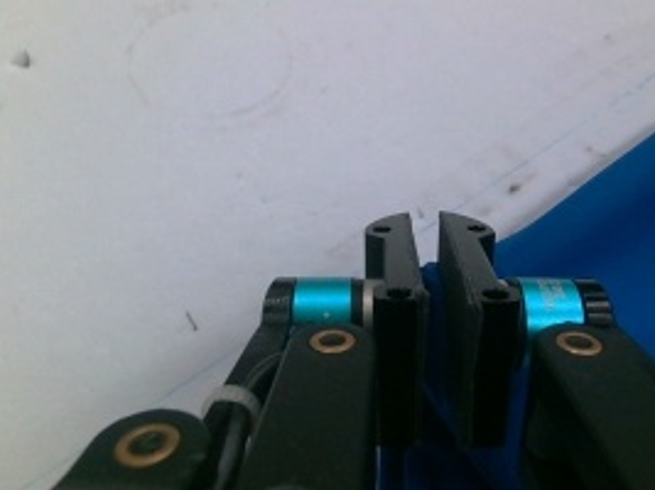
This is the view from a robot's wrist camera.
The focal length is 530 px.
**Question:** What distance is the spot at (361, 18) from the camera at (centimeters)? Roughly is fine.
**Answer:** 19 cm

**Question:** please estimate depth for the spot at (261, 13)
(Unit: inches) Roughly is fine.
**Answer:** 7 in

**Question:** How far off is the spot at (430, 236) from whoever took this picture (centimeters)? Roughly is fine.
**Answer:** 14 cm

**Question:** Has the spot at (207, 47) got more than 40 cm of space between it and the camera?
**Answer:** No

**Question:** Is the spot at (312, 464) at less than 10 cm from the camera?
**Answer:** Yes

